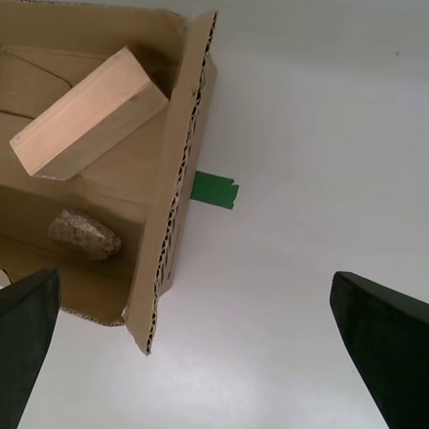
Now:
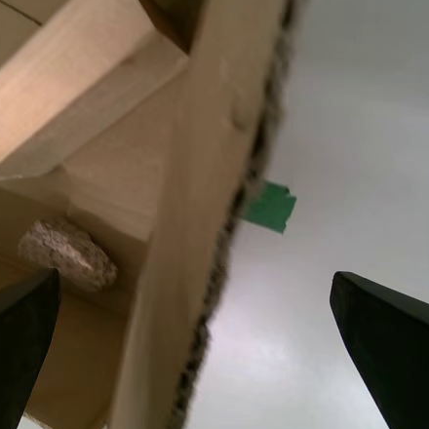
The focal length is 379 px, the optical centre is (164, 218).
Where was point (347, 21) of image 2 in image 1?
[260, 79]
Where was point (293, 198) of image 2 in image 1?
[237, 186]
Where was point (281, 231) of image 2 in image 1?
[230, 208]
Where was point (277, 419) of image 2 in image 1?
[238, 347]
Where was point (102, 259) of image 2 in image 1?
[111, 234]
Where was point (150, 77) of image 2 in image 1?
[145, 110]
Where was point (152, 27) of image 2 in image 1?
[148, 80]
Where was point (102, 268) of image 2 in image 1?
[112, 239]
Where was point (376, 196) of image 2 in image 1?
[286, 180]
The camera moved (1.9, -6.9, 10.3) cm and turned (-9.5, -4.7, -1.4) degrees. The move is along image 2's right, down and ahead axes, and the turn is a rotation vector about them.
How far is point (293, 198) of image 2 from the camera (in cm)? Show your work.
Same point in image 1: (237, 186)
Lens distortion: small
Corrected for the turn = (237, 186) rotated by (9.5, 4.7, 1.4) degrees = (274, 122)
Disparity in y = 122 − 198 = -76 px
Pixels from centre = 122 − 218 = -96 px
Depth = (focal length × move down − pixels from centre × move ahead) / disparity = (379 × (-6.9) − (-96) × 10.3) / (-76) = (-2615.1 − (-988.8)) / (-76) = -1626.3 / (-76) = 21.4 cm
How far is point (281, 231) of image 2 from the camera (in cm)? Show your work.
Same point in image 1: (230, 208)
Lens distortion: small
Corrected for the turn = (230, 208) rotated by (9.5, 4.7, 1.4) degrees = (265, 146)
Disparity in y = 146 − 231 = -85 px
Pixels from centre = 146 − 218 = -72 px
Depth = (focal length × move down − pixels from centre × move ahead) / disparity = (379 × (-6.9) − (-72) × 10.3) / (-85) = (-2615.1 − (-741.6)) / (-85) = -1873.5 / (-85) = 22.0 cm
